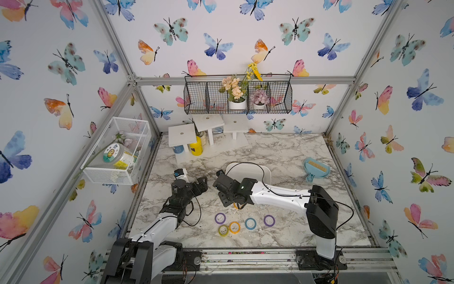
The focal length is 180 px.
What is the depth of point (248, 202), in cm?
60.5
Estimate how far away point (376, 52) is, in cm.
83.1
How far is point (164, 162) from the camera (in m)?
1.092
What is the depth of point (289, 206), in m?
0.513
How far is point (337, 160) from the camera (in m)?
1.154
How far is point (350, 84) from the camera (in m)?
0.976
